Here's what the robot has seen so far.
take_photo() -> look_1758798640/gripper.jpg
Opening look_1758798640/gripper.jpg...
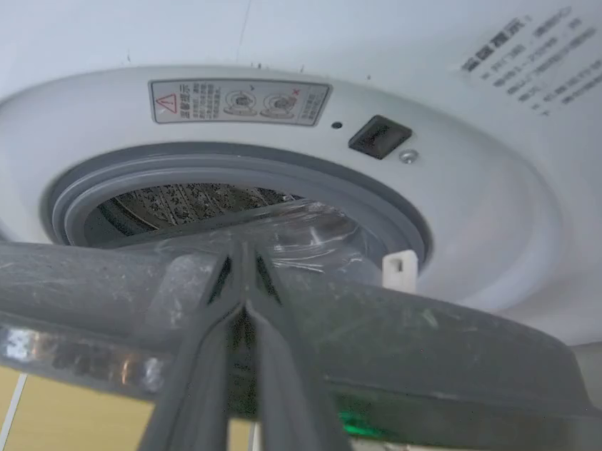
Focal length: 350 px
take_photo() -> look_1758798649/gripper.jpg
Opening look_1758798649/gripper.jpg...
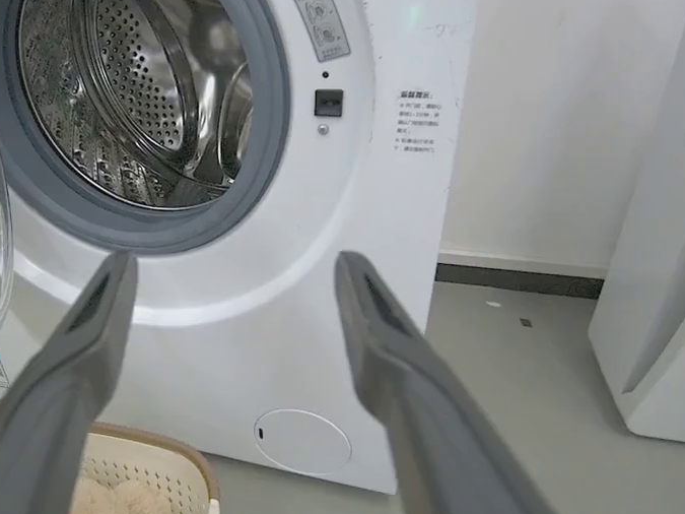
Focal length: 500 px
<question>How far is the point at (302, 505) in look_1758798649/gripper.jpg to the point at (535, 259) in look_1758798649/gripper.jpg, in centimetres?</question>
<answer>62.8 cm</answer>
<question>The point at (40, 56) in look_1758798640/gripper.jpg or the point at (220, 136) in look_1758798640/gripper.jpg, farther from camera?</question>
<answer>the point at (220, 136) in look_1758798640/gripper.jpg</answer>
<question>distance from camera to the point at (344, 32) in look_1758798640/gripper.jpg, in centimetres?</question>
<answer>11.5 cm</answer>
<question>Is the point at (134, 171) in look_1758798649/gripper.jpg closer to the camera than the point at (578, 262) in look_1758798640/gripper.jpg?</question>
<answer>no</answer>
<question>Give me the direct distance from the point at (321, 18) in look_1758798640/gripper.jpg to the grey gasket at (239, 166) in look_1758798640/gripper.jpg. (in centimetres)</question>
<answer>10.2 cm</answer>
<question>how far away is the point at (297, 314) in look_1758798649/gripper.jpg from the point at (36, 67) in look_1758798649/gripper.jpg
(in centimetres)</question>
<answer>42.5 cm</answer>
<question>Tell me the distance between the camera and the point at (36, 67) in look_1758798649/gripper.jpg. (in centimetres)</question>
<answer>52.2 cm</answer>
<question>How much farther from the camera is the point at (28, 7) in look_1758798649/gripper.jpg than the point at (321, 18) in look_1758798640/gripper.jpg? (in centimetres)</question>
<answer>33.6 cm</answer>
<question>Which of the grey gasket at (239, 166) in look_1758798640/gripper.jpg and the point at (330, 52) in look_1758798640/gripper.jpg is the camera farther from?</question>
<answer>the grey gasket at (239, 166) in look_1758798640/gripper.jpg</answer>
